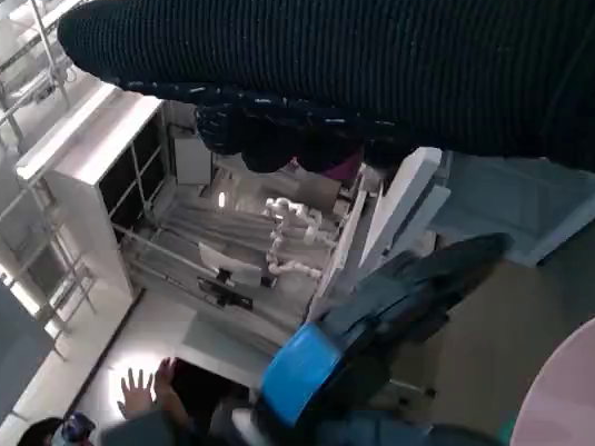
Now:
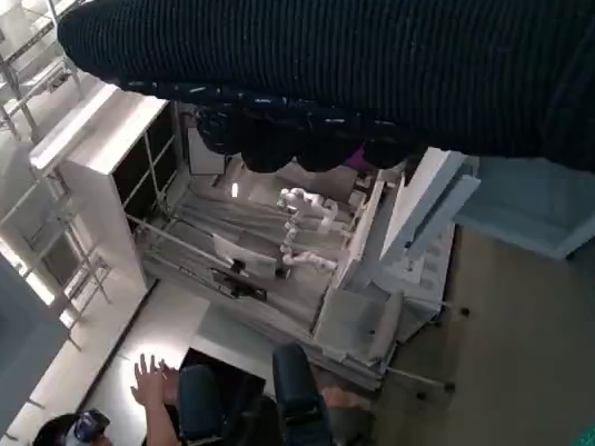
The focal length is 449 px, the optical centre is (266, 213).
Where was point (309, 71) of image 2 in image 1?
on the gripper
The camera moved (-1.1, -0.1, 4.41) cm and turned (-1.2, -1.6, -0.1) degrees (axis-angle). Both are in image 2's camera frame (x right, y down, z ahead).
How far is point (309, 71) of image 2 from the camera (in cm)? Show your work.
Same point in image 1: it moves with the camera, so can't triangulate
Estimated depth ≈ 7.2 cm
